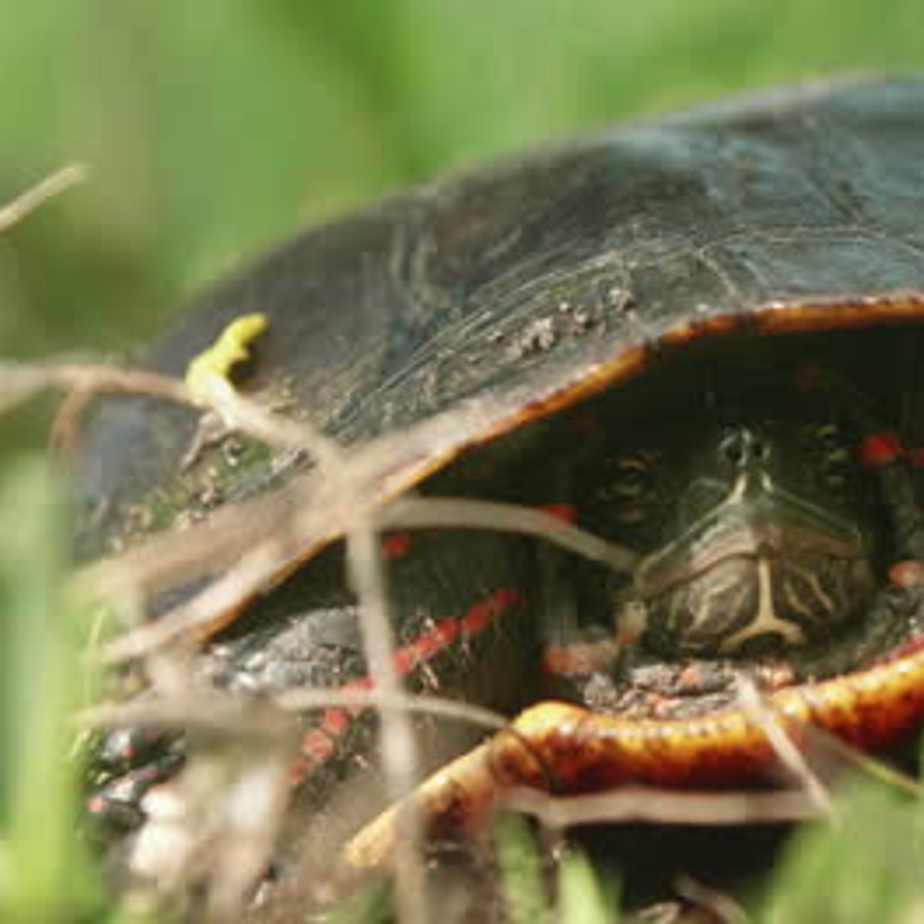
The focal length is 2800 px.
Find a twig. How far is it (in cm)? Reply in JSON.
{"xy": [663, 806], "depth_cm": 20.1}
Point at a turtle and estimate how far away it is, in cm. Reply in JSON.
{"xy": [782, 421], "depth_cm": 21.9}
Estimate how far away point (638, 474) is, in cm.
21.9
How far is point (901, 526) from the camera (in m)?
0.220
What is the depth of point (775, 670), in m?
0.216
